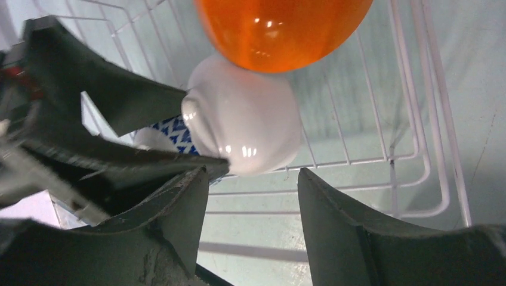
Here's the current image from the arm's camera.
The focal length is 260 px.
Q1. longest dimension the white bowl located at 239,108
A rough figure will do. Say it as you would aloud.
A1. Four inches.

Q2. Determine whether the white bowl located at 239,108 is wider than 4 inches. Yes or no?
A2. No.

